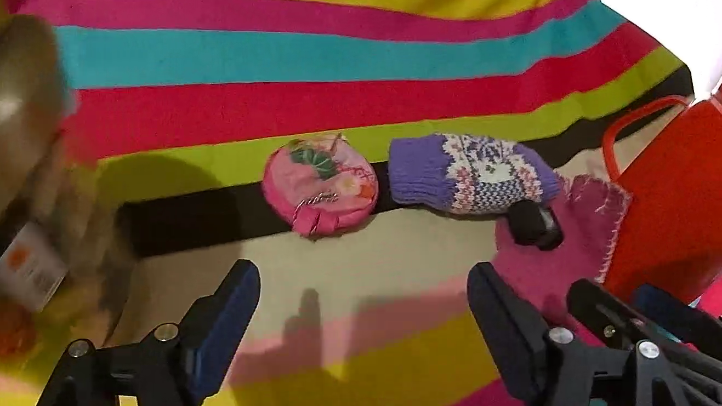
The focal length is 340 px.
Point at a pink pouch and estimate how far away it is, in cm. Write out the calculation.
Pixel: (320, 186)
Opposite edges: (265, 199), (376, 174)
Span in pixels = √((376 − 265)² + (199 − 174)²) = 114 px
Physical span ≈ 7.2 cm
Distance from the camera = focal length × physical span ÷ span in pixels = 340 × 7.2 ÷ 114 = 21.5 cm
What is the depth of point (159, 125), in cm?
22.9
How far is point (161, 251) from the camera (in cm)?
17.1
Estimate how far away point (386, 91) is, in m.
0.334
